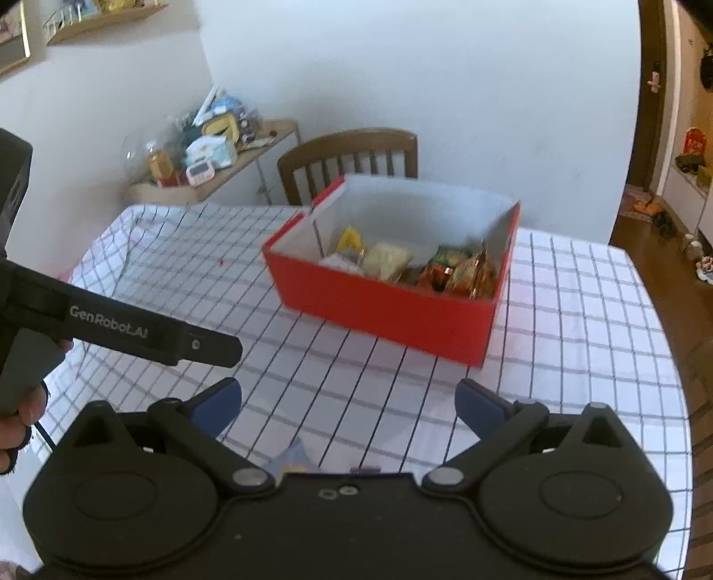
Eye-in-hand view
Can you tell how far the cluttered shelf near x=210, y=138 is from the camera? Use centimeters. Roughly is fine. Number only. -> 86
